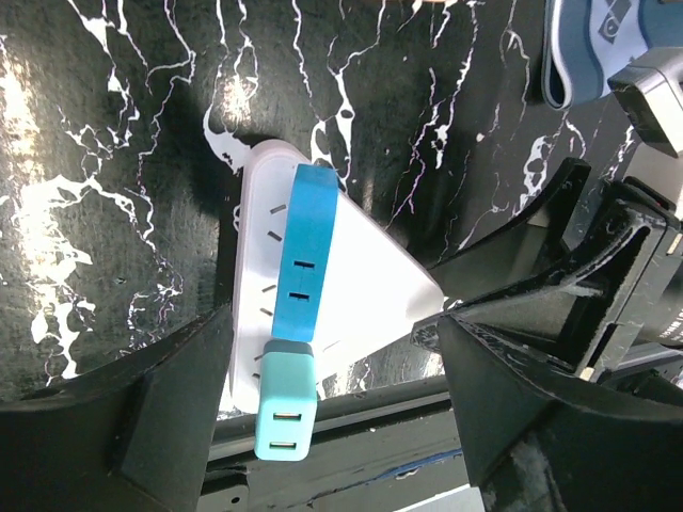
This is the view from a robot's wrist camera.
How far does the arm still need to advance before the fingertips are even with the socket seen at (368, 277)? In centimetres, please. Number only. 5.3
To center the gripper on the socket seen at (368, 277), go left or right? right
